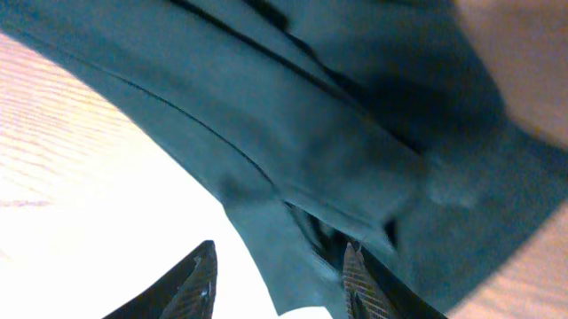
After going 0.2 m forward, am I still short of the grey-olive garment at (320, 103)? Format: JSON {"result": false}
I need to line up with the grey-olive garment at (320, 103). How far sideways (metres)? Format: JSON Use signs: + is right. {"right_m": 0.024}
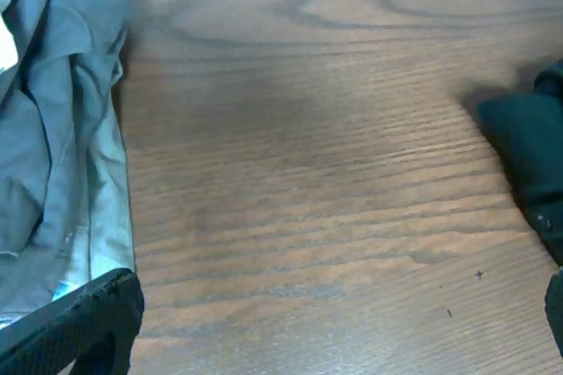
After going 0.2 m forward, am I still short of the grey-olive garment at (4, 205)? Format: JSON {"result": false}
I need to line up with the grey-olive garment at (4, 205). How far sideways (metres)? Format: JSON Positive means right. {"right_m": -0.172}
